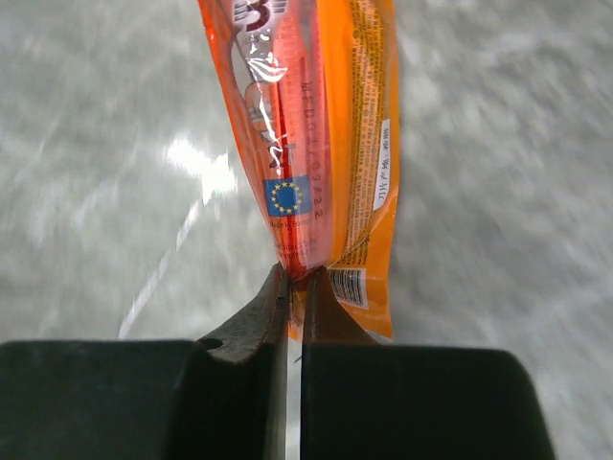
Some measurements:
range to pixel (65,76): 15 centimeters
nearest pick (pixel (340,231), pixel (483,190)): Pixel (340,231)
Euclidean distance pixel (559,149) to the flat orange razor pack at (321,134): 10 centimeters
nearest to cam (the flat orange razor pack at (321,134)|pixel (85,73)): The flat orange razor pack at (321,134)
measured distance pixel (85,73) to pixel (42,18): 2 centimeters
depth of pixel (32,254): 17 centimeters
